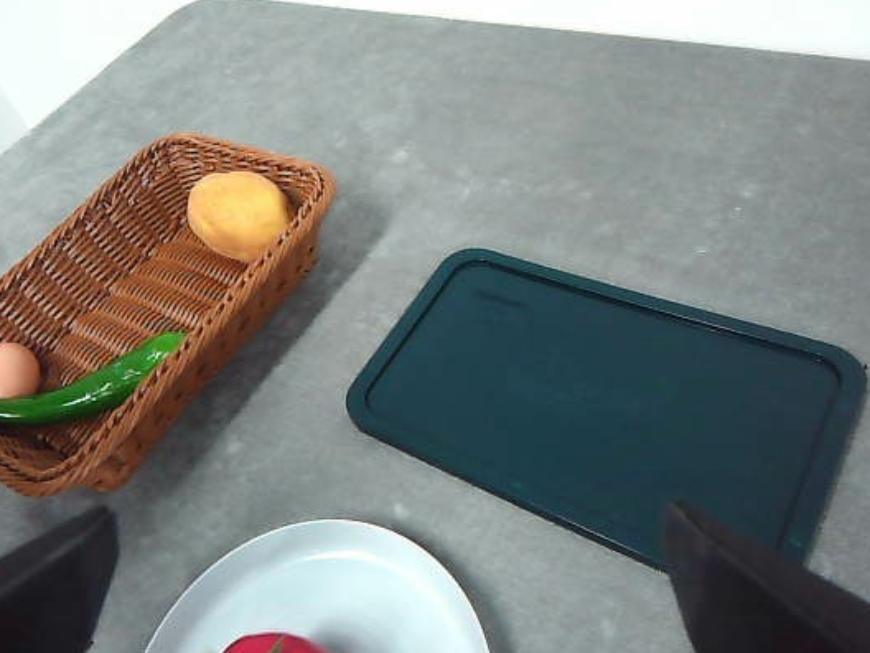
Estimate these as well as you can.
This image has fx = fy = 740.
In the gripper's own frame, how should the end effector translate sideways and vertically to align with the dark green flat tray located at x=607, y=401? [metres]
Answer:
Move 0.127 m right and 0.113 m down.
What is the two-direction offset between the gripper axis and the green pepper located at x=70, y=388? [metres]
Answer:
You'd move 0.210 m left and 0.130 m down.
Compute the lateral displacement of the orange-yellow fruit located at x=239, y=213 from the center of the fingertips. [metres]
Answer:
Estimate: 0.104 m left.
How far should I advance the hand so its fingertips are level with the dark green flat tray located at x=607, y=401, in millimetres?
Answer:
Estimated 289 mm.
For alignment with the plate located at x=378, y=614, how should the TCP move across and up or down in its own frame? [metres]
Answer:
The gripper should go 0.006 m left and 0.196 m down.
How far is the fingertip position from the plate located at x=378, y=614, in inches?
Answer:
It's 11.2 in.
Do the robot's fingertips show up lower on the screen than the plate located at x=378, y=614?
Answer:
No.
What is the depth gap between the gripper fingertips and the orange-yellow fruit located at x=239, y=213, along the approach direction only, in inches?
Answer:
Looks like 16.3 in.
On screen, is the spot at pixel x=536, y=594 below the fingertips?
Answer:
Yes.
